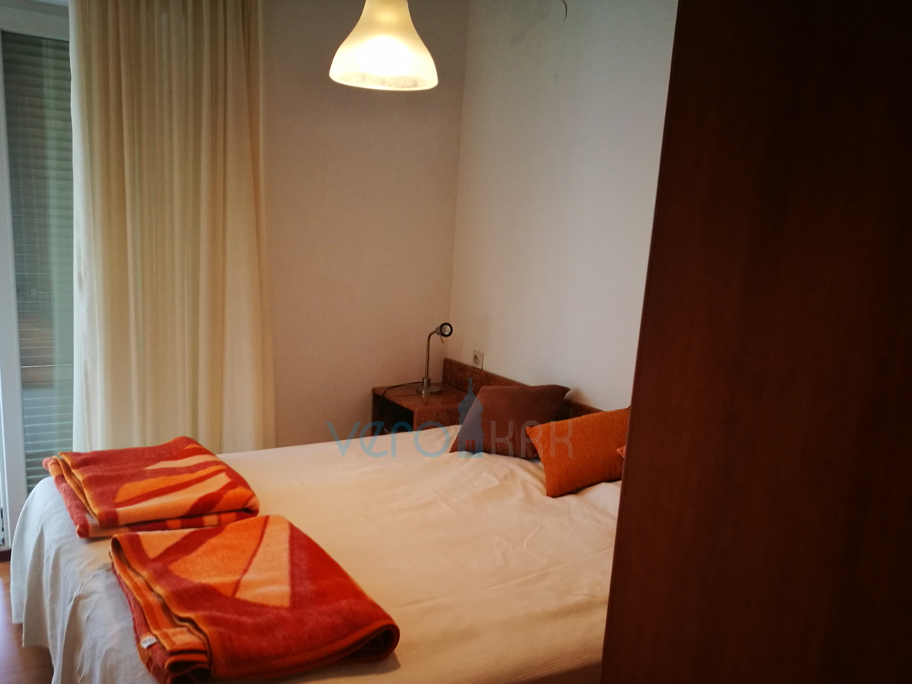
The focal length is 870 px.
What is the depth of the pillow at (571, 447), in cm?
314.2
